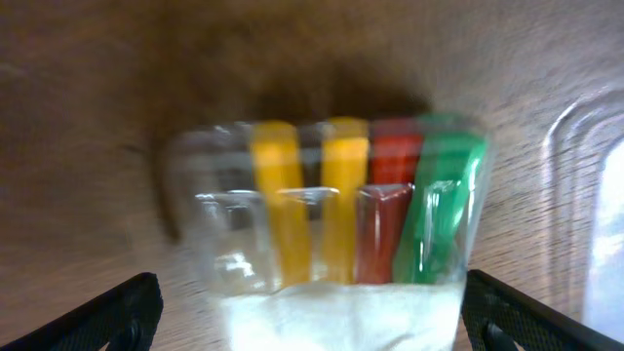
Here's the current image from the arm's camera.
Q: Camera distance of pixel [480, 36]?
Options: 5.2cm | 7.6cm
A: 7.6cm
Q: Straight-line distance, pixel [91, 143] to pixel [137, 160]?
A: 1.3cm
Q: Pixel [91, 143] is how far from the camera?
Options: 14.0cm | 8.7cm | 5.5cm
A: 8.7cm
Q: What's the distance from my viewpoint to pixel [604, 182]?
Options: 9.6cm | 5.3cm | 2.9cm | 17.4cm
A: 9.6cm
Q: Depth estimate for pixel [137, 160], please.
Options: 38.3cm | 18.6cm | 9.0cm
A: 9.0cm
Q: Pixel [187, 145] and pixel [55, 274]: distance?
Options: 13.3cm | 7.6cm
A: 7.6cm
